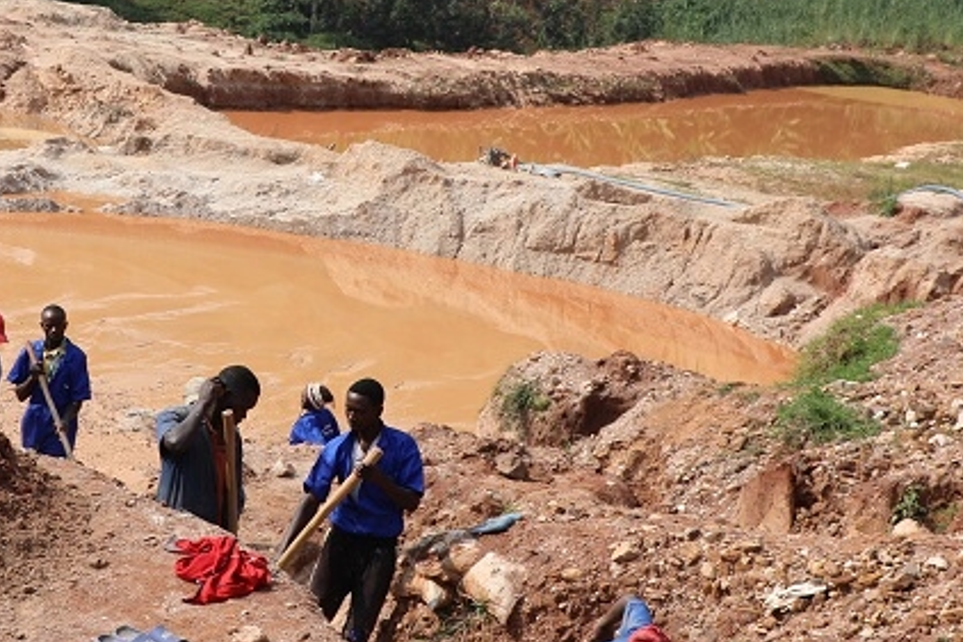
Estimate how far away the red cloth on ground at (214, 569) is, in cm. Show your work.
Edge pixels: (173, 568), (269, 568)
Actual size ≈ 33.6 cm
Size in pixels = 269 - 173 = 96 px
Focal length ≈ 1770 px
Depth = focal length · actual size / size in pixels = 1770 · 33.6 / 96 = 619.5 cm
